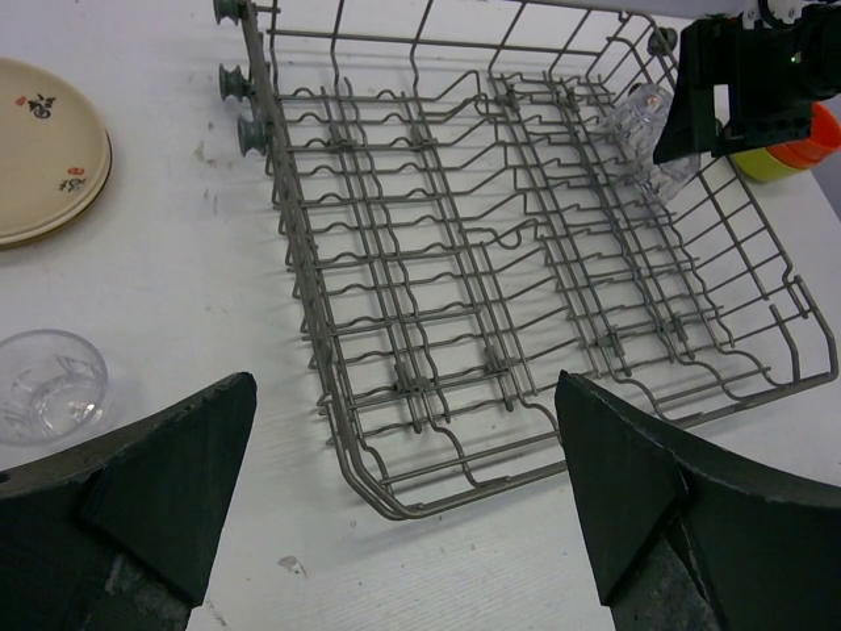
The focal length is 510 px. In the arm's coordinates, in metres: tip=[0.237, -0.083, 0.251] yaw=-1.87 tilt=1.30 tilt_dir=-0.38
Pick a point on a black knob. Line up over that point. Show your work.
Black knob: at (252, 134)
Where the gripper would land: (306, 496)
Error right in the image ≈ -0.071 m
Error up in the image ≈ 0.226 m
Image right, in the arm's axes = (cos(yaw), sin(yaw)) = (cos(-1.87), sin(-1.87)) = (-0.295, -0.956)
Image up, in the arm's axes = (-sin(yaw), cos(yaw)) = (0.956, -0.295)
Move = error right × image right + error up × image up = -0.071 × (-0.295, -0.956) + 0.226 × (0.956, -0.295) = (0.237, 0.001) m
Target = tip + move = (0.237, -0.083) + (0.237, 0.001) = (0.474, -0.082) m
Length of the move = √(0.237² + 0.001²) = 0.237 m
Lined up already (within 0.02 m)? 0.237 ≥ 0.02, so no
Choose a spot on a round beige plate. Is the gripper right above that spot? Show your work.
Round beige plate: at (54, 147)
Where the gripper would land: (306, 496)
Error right in the image ≈ -0.210 m
Error up in the image ≈ 0.232 m
Image right, in the arm's axes = (cos(yaw), sin(yaw)) = (cos(-1.87), sin(-1.87)) = (-0.295, -0.956)
Image up, in the arm's axes = (-sin(yaw), cos(yaw)) = (0.956, -0.295)
Move = error right × image right + error up × image up = -0.210 × (-0.295, -0.956) + 0.232 × (0.956, -0.295) = (0.284, 0.132) m
Target = tip + move = (0.237, -0.083) + (0.284, 0.132) = (0.521, 0.049) m
Length of the move = √(0.284² + 0.132²) = 0.313 m
Lined up (within 0.02 m)? 0.313 ≥ 0.02, so no
